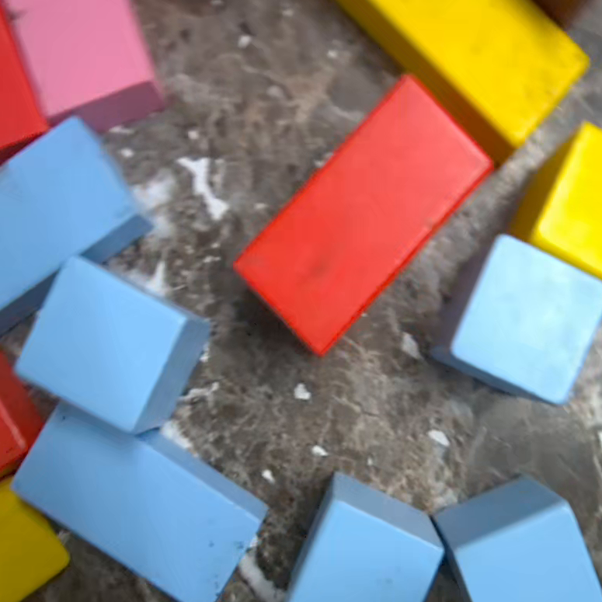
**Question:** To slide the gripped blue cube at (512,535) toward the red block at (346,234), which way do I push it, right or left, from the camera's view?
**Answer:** Left

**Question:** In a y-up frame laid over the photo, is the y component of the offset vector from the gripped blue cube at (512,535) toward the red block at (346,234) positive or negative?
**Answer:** Positive

